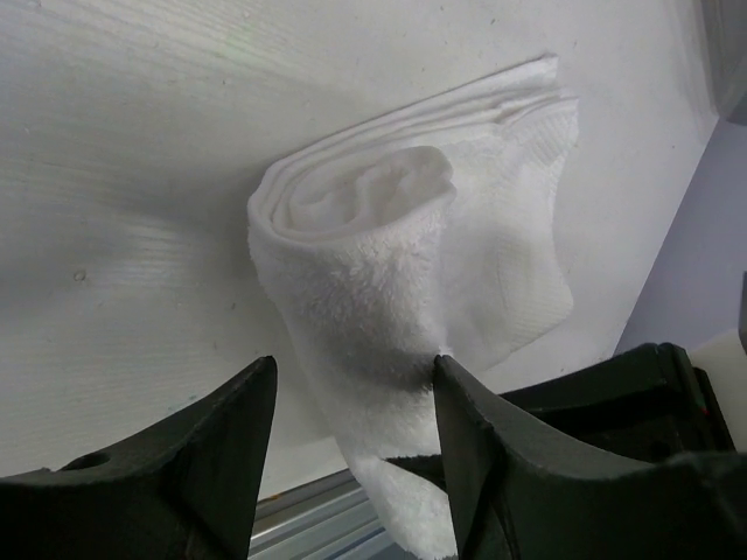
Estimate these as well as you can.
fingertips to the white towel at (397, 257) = 36mm
